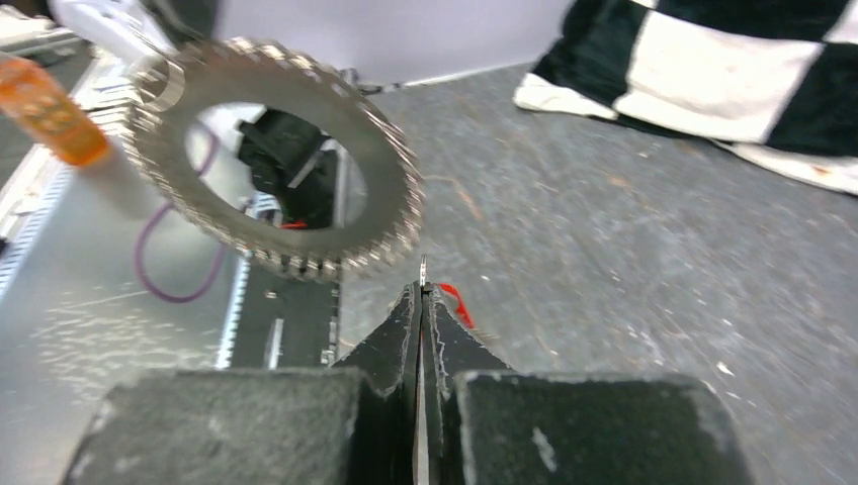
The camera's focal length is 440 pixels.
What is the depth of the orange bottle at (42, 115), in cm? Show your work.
Actual size ≈ 7.8 cm
Endpoints: (26, 131), (65, 93)
Size in the image = √((65 − 26)² + (131 − 93)²) = 54 px
Distance from the camera = focal length × actual size ÷ size in the image = 440 × 7.8 ÷ 54 = 63.6 cm
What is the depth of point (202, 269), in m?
0.538
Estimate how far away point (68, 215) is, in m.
0.645
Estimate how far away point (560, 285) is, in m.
0.446
